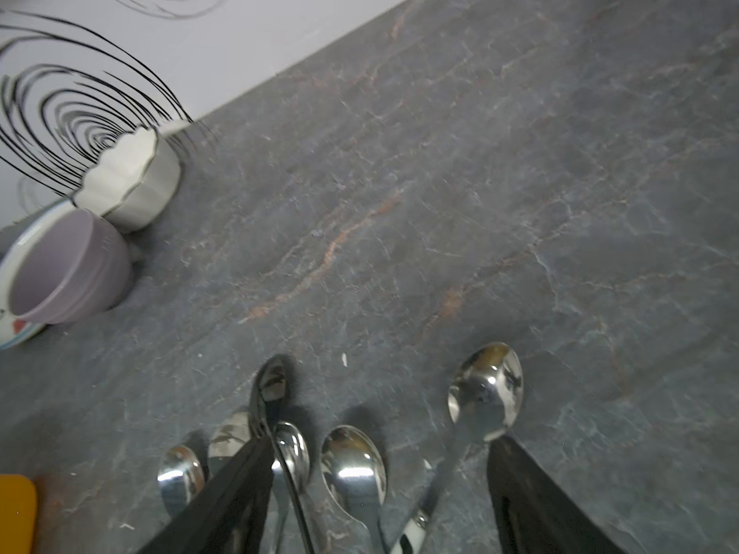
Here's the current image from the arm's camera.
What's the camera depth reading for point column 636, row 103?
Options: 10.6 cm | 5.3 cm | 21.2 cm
21.2 cm
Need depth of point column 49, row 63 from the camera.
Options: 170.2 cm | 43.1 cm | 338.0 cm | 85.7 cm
43.1 cm
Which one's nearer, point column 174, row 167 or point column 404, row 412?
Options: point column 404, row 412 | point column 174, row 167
point column 404, row 412
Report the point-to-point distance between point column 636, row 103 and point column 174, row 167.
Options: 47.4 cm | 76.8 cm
47.4 cm
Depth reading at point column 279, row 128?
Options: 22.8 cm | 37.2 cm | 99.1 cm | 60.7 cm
37.2 cm
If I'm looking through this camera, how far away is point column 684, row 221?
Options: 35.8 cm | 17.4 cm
17.4 cm
